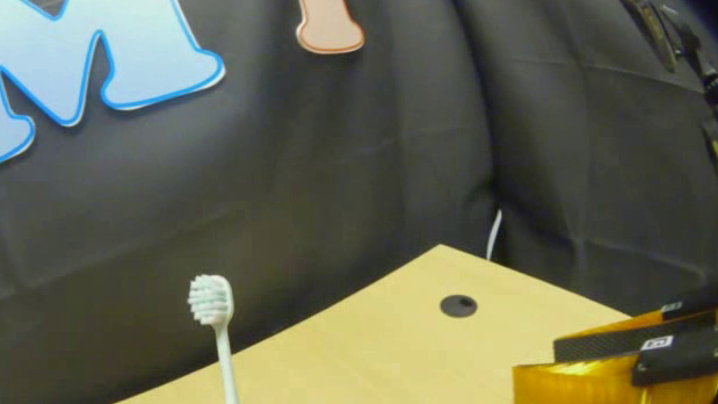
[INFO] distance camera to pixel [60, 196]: 0.35 m
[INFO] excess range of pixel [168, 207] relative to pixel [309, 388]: 0.07 m
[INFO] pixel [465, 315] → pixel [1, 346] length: 0.67 m
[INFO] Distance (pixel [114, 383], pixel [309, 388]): 0.31 m
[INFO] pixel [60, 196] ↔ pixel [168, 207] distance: 0.15 m
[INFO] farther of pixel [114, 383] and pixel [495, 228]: pixel [495, 228]
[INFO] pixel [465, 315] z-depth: 0.49 m
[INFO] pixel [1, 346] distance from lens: 0.28 m
